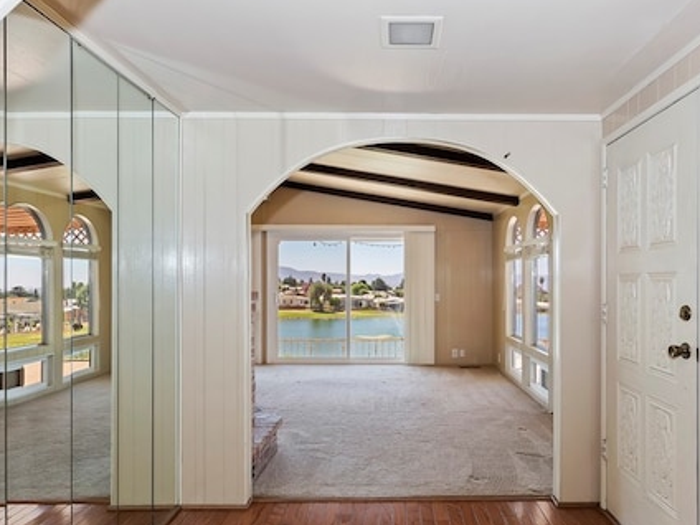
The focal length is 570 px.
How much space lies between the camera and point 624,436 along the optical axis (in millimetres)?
2896

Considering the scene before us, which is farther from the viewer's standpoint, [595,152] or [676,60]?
[595,152]

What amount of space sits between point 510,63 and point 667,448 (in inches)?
74.5

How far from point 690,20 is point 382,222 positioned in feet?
22.4

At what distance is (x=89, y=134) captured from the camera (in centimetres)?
252

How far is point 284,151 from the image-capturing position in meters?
3.45

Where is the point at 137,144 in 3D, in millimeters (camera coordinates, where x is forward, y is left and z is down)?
(2976, 1062, -593)

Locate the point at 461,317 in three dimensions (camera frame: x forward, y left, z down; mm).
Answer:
(8716, -1754, 867)

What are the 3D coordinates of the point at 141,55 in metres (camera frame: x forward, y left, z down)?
(2.64, 0.92, -0.92)

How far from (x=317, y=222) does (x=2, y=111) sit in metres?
7.01

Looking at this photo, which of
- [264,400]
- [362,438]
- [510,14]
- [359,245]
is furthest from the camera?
[359,245]

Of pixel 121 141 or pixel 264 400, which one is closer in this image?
pixel 121 141

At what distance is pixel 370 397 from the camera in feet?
21.2

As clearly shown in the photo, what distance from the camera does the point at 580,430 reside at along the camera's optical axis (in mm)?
3242

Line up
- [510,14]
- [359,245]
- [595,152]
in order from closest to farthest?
[510,14], [595,152], [359,245]

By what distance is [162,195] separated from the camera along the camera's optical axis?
324 centimetres

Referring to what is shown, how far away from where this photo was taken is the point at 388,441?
4.65 metres

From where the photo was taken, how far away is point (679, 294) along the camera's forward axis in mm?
2365

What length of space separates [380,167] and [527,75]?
4029 mm

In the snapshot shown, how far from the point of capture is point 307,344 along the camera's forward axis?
9061 millimetres

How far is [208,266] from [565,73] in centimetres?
222

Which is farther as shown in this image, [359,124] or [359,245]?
[359,245]

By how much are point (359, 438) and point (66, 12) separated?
369 centimetres
